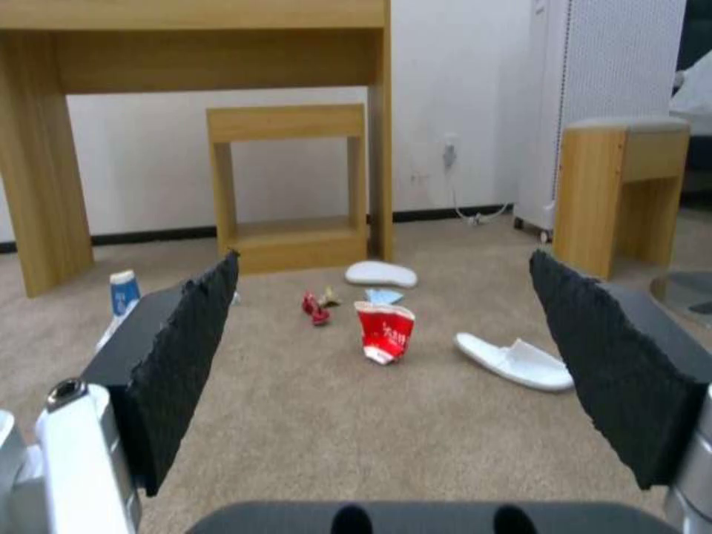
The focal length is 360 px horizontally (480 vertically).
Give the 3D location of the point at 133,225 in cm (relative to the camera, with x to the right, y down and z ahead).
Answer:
(-121.2, -16.6, 192.2)

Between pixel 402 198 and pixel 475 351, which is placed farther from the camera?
pixel 402 198

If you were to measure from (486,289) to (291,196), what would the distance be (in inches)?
46.90

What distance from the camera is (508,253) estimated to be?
1.564 metres

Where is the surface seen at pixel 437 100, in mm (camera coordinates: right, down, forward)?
(469, -725, 2062)

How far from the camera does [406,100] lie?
2.045 meters

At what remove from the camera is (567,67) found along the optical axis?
1521 millimetres

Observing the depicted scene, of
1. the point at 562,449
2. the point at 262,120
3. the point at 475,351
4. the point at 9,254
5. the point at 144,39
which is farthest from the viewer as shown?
the point at 9,254

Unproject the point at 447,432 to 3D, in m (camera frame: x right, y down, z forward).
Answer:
(0.172, 0.236, 0.669)

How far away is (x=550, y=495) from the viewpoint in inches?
21.91

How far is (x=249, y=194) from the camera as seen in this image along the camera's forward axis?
1989mm

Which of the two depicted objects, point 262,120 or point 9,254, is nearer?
point 262,120

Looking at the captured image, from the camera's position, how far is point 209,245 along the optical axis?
1.859 m

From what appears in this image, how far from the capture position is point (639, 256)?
1.432 m

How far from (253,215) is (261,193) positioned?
0.347ft

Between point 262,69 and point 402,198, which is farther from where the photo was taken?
point 402,198

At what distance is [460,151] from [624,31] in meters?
0.849

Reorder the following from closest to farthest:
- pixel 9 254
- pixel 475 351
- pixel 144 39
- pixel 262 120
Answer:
pixel 475 351 < pixel 262 120 < pixel 144 39 < pixel 9 254

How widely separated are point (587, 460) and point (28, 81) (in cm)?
194.4

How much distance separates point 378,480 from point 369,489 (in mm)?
21

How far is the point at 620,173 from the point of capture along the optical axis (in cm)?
119.3

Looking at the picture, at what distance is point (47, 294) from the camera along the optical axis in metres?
1.339

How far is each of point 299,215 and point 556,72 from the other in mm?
1374
